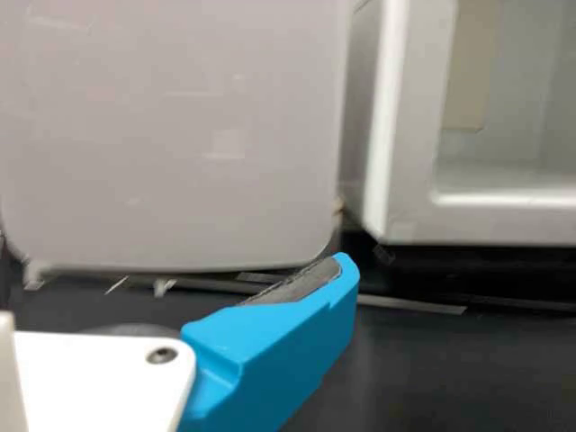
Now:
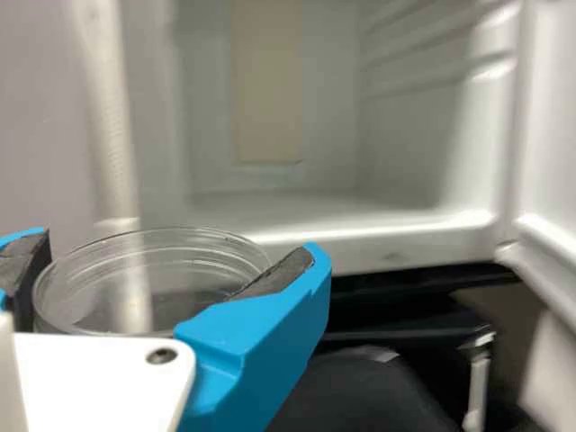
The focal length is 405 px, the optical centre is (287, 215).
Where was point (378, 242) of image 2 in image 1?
out of view
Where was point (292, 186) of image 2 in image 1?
[468, 156]
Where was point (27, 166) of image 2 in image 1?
[294, 119]
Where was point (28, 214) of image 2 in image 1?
[288, 162]
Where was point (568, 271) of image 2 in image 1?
out of view
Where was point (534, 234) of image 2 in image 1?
out of view
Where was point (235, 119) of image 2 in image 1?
hidden
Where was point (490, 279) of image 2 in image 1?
out of view
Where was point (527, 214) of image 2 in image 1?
out of view
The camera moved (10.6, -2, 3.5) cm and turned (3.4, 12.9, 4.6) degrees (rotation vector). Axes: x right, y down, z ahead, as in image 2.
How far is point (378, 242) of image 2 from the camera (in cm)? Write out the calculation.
Match in image 1: out of view, so can't triangulate
Estimated depth ≈ 33.2 cm
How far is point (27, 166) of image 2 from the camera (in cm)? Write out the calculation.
Match in image 1: (294, 119)
Lens distortion: small
With the camera's turn undone = (294, 119) rotated by (-3.4, -12.9, -4.6) degrees = (195, 146)
Parallax in x = 195 - 27 = 168 px
Pixels from centre = 195 - 287 = -92 px
Depth = (focal length * move right - pixels from centre * move ahead) / parallax = (405 * 10.6 - (-92) * 3.5) / 168 = (4293 - (-322)) / 168 = 4615 / 168 = 27.5 cm
